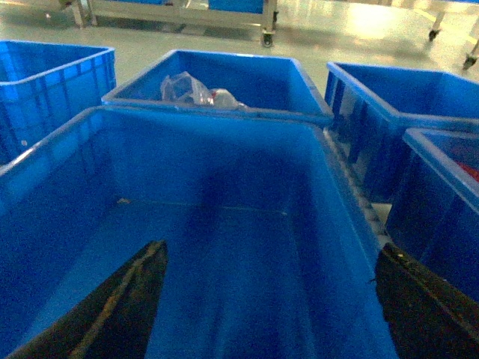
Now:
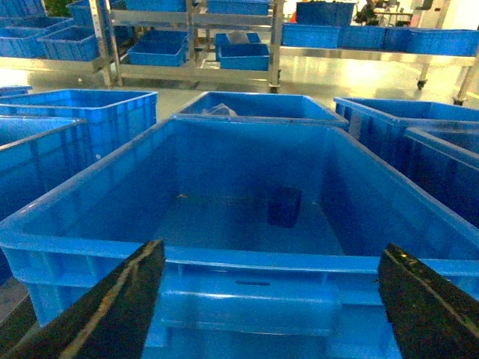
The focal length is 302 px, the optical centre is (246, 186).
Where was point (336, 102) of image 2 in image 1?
[329, 69]
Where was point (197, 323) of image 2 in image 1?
out of view
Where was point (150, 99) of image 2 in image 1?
[104, 59]
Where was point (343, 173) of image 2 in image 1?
[314, 199]
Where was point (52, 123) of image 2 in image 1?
out of view
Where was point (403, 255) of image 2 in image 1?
on the gripper
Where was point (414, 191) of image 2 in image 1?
hidden
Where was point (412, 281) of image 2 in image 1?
on the gripper
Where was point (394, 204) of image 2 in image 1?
[366, 304]
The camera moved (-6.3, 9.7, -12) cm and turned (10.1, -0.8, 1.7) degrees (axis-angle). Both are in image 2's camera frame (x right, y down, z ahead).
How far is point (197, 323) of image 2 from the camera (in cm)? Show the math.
Same point in image 1: out of view, so can't triangulate
Estimated depth: about 17.6 cm
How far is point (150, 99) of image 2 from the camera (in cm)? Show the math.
Same point in image 1: (104, 59)
Lens distortion: small
Without the rotation = (104, 59) rotated by (-10.1, 0.8, -1.7) degrees = (114, 122)
Disparity in x = 114 - 150 = -36 px
Pixels from centre = 114 - 246 = -132 px
Depth = (focal length * move right - pixels from centre * move ahead) / disparity = (302 * (-6.3) - (-132) * (-12)) / (-36) = (-1902.6 - 1584) / (-36) = -3486.6 / (-36) = 96.8 cm
